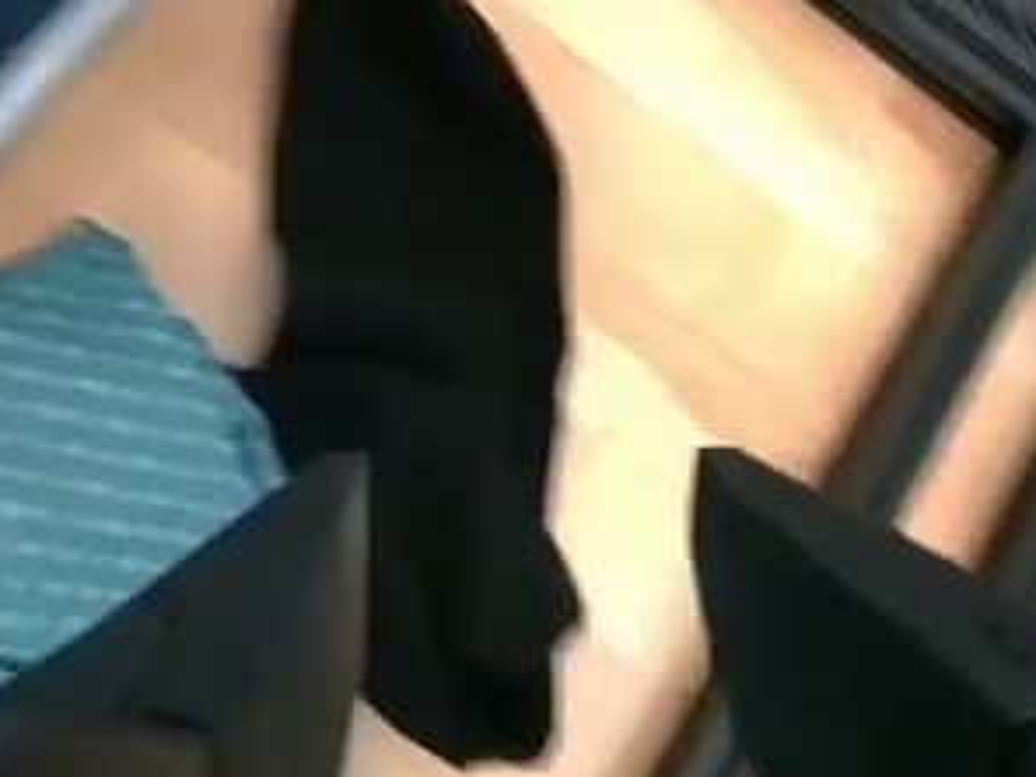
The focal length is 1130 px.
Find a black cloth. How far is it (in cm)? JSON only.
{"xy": [404, 376], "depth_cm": 30.5}
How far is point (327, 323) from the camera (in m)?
0.312
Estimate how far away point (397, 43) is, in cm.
32.1
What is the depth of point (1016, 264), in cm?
34.8
